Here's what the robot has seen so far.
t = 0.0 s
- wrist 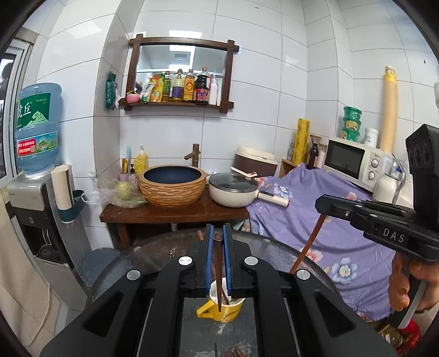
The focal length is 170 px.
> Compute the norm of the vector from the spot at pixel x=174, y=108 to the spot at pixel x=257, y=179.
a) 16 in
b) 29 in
b) 29 in
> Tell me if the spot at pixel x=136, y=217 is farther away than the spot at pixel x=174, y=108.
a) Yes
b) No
b) No
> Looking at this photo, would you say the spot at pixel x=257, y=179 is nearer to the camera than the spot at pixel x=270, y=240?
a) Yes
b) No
b) No
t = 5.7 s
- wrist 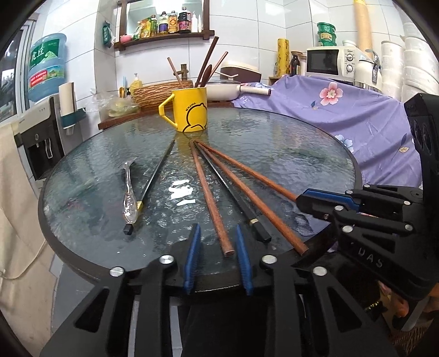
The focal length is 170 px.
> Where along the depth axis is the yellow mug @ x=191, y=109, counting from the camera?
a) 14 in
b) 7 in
a) 14 in
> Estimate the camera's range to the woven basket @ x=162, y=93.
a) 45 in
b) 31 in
b) 31 in
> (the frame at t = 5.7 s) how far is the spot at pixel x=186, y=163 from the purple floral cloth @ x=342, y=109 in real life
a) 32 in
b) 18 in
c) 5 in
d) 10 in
a) 32 in
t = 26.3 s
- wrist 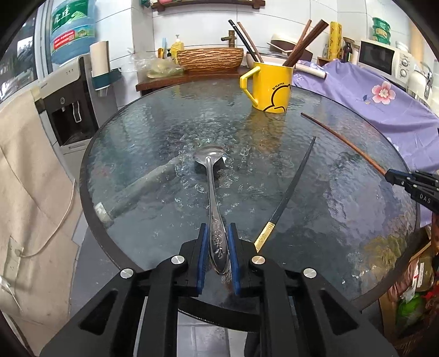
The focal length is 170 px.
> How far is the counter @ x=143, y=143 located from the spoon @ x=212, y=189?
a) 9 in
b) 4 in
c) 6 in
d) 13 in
c) 6 in
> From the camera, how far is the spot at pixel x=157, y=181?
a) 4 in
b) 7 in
b) 7 in
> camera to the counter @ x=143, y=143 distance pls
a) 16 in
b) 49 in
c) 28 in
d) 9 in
d) 9 in
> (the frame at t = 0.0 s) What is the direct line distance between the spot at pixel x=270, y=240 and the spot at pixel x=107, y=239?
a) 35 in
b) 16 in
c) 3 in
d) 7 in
a) 35 in
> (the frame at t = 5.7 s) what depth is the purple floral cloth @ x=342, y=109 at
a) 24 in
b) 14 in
a) 24 in
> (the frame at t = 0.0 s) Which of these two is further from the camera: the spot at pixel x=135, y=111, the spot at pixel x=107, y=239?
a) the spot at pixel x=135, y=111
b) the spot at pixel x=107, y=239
a) the spot at pixel x=135, y=111
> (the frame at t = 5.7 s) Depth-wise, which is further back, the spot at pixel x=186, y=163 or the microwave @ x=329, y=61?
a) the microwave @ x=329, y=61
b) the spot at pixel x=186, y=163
a) the microwave @ x=329, y=61
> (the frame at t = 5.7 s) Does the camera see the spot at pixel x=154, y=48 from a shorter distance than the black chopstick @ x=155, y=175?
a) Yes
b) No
b) No
